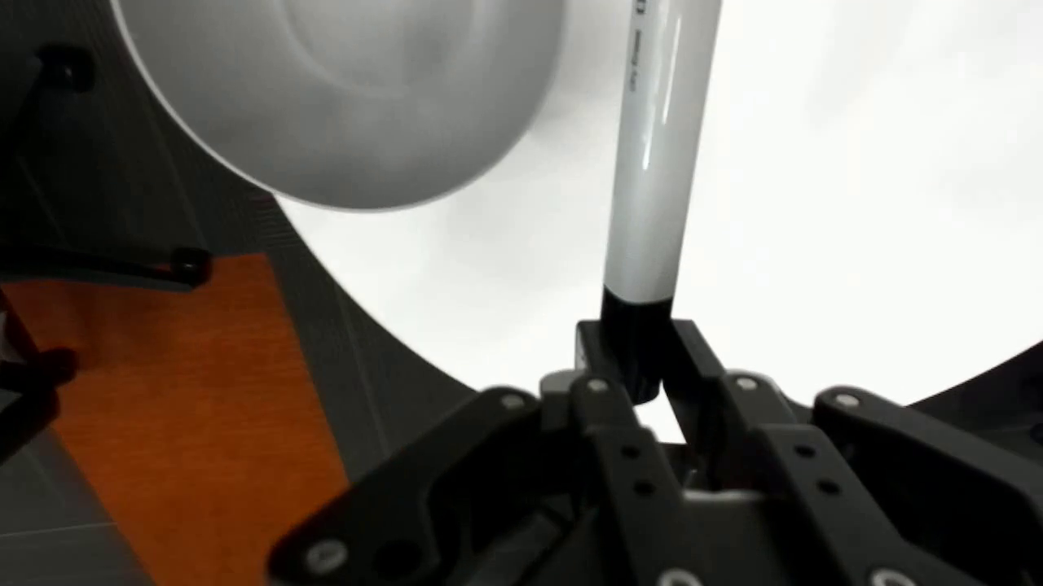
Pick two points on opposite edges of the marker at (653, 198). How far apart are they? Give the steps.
True size: about 1.9 cm
Edge pixels: (613, 193), (688, 203)
Size in pixels = sqrt((688 - 613)^2 + (203 - 193)^2) = 76 px
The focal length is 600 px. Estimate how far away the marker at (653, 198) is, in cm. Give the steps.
Depth = focal length * true size / size in pixels = 600 * 1.9 / 76 = 15.0 cm
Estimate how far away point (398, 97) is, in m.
0.30
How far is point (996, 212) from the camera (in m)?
0.36
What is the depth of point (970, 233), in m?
0.37
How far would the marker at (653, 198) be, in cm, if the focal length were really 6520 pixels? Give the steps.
Depth = focal length * true size / size in pixels = 6520 * 1.9 / 76 = 163.0 cm
